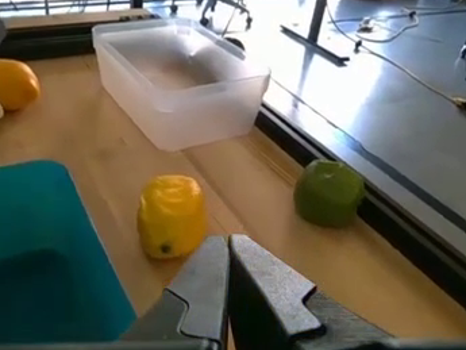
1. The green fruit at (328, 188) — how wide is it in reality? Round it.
The green fruit at (328, 188): about 5 cm.
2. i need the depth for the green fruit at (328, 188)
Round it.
33 cm, roughly.
